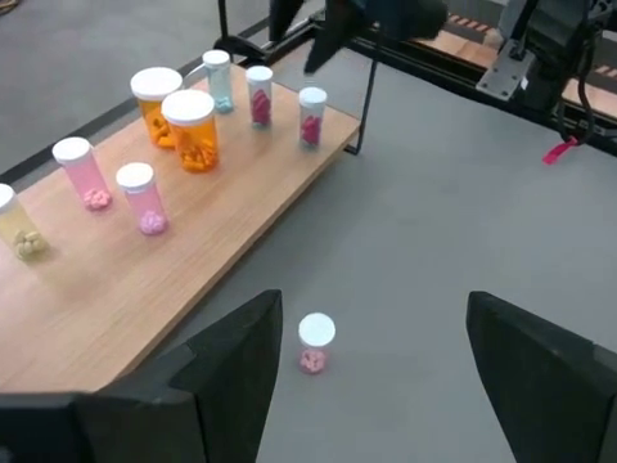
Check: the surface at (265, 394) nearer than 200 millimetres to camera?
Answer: Yep.
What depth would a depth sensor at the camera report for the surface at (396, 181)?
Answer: 490 millimetres.
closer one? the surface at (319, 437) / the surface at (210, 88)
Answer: The surface at (319, 437).
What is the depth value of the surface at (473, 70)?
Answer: 622 millimetres.
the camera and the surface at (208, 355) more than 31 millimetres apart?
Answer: Yep.
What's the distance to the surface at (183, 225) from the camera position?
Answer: 372 millimetres.
